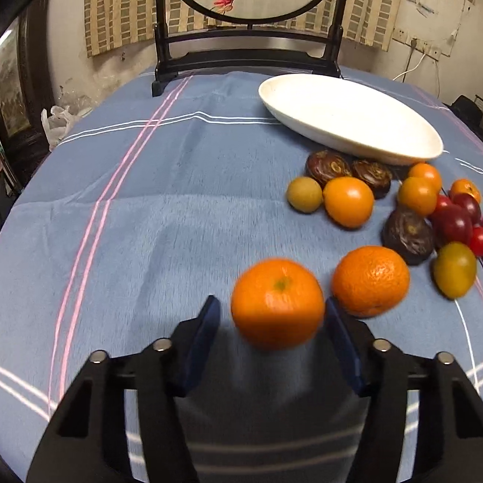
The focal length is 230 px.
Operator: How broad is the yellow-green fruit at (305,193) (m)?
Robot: 0.027 metres
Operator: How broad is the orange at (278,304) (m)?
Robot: 0.042 metres
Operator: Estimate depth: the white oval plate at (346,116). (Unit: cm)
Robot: 27.3 centimetres
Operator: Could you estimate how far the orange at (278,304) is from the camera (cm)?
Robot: 9.2 centimetres
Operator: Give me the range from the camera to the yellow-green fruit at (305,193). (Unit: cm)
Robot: 15.6 centimetres
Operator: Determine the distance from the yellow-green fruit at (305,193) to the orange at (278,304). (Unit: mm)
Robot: 90 millimetres
